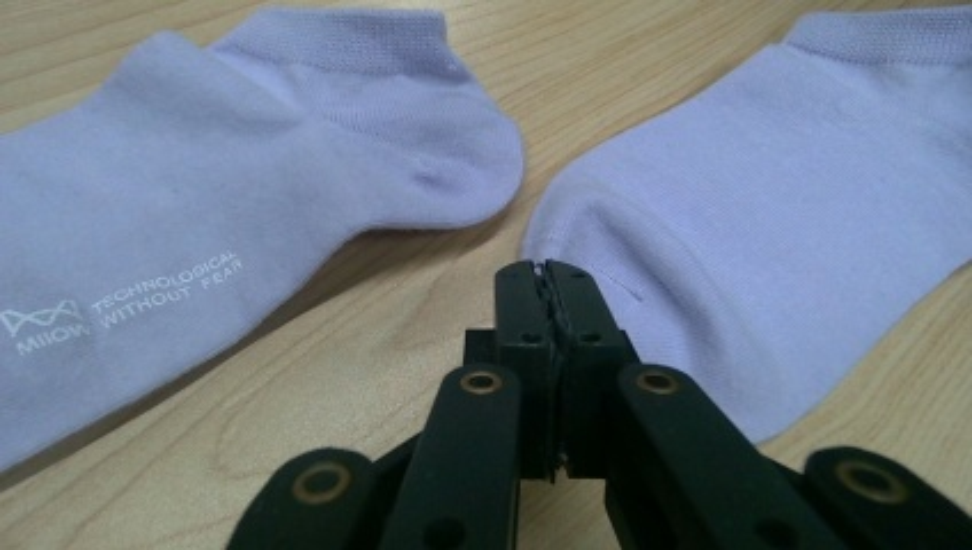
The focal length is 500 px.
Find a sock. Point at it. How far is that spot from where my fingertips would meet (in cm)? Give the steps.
Where the fingertips would meet: pixel (528, 308), depth: about 11.4 cm
Sock: pixel (759, 218), depth: about 12.8 cm
Ahead = object depth - fingertip depth = 12.8 - 11.4 = 1.4 cm
Right of the fingertips: about 6.1 cm
Down from the fingertips: about -2.2 cm
Straight-line distance = sqrt(ahead^2 + right^2 + down^2) = sqrt(1.4^2 + 6.1^2 + (-2.2)^2) = 6.6 cm
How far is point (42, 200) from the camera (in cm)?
11.6
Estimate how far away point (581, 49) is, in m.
0.163
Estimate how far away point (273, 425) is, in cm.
10.2
